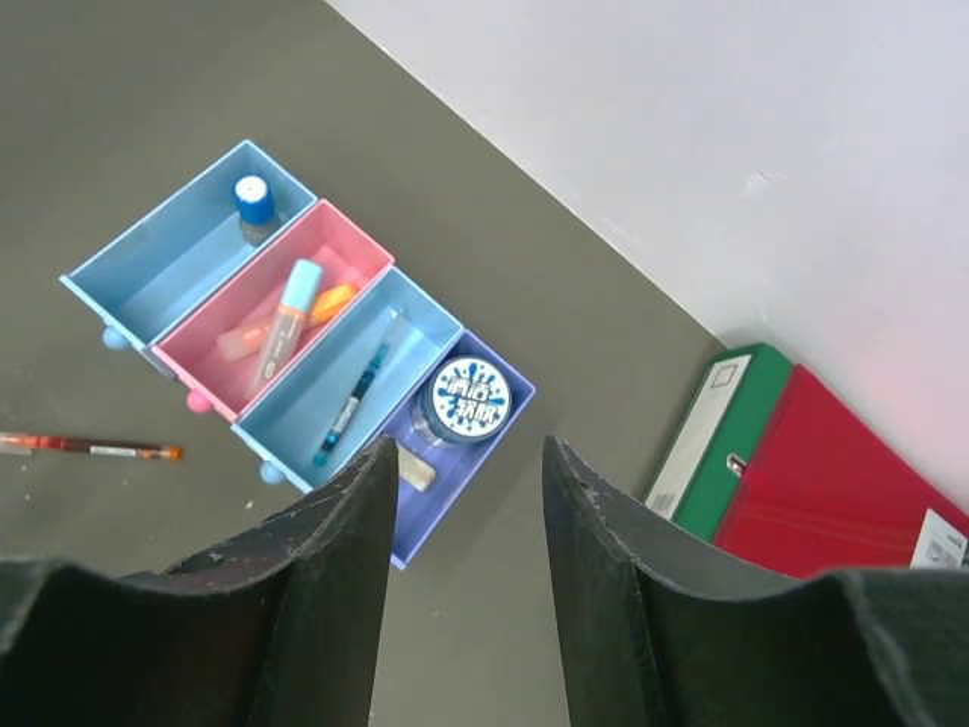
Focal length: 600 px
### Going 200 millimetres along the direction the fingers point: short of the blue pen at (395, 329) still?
Yes.

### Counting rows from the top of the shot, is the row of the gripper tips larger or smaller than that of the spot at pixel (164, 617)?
The row number is smaller for the gripper tips.

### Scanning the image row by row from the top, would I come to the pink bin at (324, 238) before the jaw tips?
Yes.

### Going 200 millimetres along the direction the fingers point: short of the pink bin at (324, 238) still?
Yes.

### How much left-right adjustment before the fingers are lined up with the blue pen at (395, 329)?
Should be 7.2 centimetres to the left.

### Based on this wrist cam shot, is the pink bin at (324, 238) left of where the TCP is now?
Yes.

